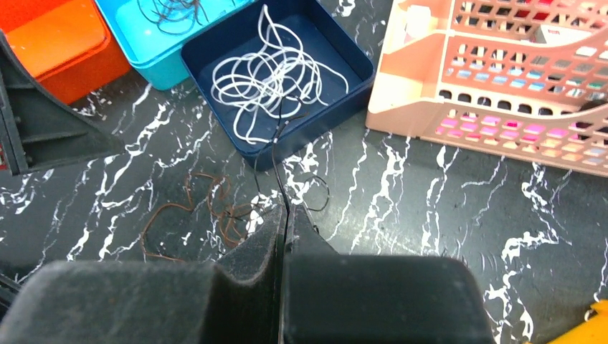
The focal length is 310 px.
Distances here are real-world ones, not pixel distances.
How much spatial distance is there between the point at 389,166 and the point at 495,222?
132 millimetres

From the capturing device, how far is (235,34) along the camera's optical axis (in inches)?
16.57

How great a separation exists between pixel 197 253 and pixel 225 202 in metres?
0.068

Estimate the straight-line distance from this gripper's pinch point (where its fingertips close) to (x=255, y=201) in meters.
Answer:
0.237

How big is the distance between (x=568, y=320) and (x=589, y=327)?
0.71 inches

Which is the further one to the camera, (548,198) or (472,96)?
(472,96)

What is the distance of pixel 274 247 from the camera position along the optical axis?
0.091 meters

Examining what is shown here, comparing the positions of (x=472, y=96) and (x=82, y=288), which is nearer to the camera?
(x=82, y=288)

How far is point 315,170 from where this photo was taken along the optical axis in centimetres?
38.4

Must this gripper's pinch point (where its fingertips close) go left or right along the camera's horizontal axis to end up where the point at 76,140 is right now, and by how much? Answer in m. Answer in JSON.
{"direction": "left", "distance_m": 0.183}

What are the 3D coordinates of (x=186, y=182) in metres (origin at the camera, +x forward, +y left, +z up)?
(0.396, 0.151, -0.009)

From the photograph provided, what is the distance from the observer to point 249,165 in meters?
0.394

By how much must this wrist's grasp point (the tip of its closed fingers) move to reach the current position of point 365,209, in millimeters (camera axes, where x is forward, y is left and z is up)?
(215, -79, -23)

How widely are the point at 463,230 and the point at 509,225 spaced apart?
0.051 metres

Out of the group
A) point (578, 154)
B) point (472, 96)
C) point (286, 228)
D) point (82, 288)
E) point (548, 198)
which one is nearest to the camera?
point (82, 288)

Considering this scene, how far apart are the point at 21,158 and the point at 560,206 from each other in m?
0.508

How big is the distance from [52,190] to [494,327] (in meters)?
0.557

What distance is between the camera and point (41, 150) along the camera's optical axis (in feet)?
0.785

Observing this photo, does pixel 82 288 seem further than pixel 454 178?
No

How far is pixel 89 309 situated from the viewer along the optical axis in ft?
0.100

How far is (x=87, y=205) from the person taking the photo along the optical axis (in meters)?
0.400

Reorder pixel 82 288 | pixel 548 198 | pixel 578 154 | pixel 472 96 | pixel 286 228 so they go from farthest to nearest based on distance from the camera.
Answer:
1. pixel 472 96
2. pixel 548 198
3. pixel 578 154
4. pixel 286 228
5. pixel 82 288

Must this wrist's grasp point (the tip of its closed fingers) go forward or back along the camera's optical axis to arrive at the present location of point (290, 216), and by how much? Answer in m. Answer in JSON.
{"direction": "back", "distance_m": 0.025}

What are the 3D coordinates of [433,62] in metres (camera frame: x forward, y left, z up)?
(0.350, -0.146, 0.127)

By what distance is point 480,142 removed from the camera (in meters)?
0.356

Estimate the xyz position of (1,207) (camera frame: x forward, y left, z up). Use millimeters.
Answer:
(410, 405, -43)

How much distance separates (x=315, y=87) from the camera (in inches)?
16.16
